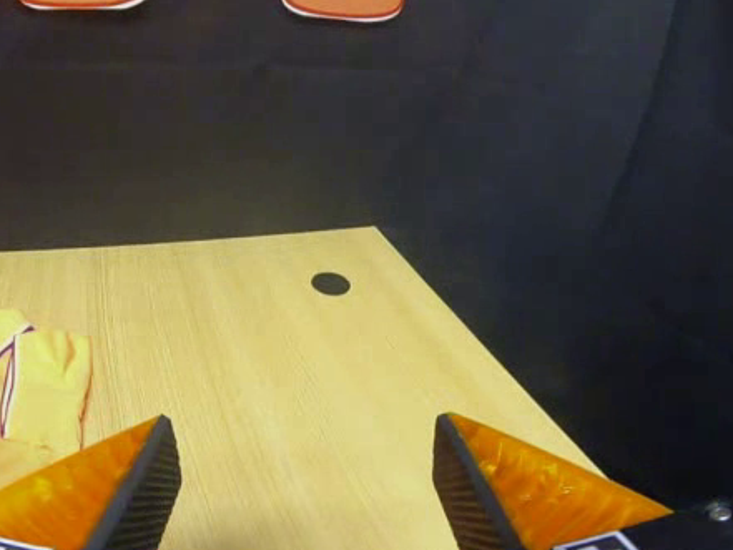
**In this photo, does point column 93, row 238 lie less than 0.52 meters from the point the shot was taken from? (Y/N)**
N.

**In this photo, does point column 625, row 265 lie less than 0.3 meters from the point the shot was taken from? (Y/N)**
N.

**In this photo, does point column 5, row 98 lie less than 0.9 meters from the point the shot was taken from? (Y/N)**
Y.

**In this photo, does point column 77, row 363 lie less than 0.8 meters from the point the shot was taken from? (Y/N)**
Y.

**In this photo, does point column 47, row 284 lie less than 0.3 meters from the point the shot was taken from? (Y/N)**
N.

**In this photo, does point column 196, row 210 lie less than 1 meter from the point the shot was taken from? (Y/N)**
Y.

